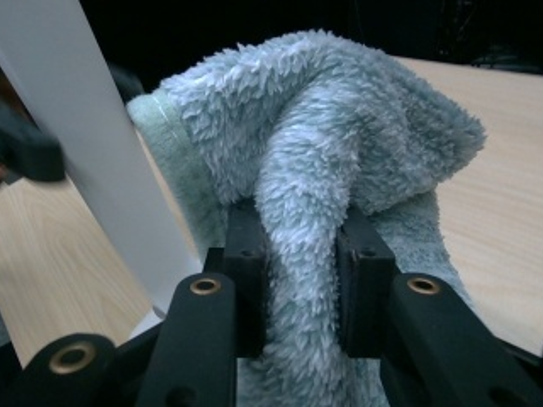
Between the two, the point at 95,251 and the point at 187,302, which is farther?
the point at 95,251

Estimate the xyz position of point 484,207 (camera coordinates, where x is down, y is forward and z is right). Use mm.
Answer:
(3, 306, 174)

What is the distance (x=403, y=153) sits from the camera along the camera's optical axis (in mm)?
97

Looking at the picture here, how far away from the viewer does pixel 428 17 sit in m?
1.609

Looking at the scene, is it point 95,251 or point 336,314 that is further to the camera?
point 95,251

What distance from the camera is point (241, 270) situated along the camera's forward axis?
73mm

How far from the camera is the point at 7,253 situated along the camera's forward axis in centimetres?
35.1

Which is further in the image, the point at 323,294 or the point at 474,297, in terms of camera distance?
the point at 474,297

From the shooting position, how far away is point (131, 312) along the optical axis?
10.83 inches

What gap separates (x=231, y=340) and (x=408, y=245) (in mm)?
72

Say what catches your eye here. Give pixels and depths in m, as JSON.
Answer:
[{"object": "fluffy pale blue-green cloth", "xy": [324, 109], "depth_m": 0.088}]

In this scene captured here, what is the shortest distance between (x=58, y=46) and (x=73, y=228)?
278mm

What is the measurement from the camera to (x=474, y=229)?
29.0cm

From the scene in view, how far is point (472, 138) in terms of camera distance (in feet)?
0.333

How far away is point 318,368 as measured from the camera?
0.076 metres

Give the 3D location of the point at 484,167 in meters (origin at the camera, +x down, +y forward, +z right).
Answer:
(-0.034, 0.346, 0.196)

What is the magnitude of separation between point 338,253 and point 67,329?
0.266m

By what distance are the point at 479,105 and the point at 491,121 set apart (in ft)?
0.122
